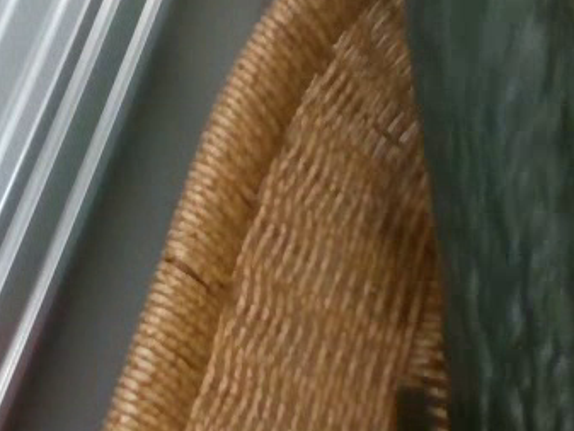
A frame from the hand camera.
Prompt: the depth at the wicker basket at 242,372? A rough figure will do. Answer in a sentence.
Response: The estimated depth of the wicker basket at 242,372 from the camera is 0.28 m.

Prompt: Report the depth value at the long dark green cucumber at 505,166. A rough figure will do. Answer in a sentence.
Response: The long dark green cucumber at 505,166 appears at a camera distance of 0.16 m.

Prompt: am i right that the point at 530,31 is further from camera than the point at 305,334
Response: No

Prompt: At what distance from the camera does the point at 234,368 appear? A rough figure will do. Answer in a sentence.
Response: The camera sees the point at 234,368 at a depth of 0.28 m.

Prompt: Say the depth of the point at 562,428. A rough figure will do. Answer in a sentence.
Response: Relative to the camera, the point at 562,428 sits at a depth of 0.16 m.

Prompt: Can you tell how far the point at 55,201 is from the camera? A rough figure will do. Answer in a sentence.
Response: The z-distance from the camera to the point at 55,201 is 0.37 m.

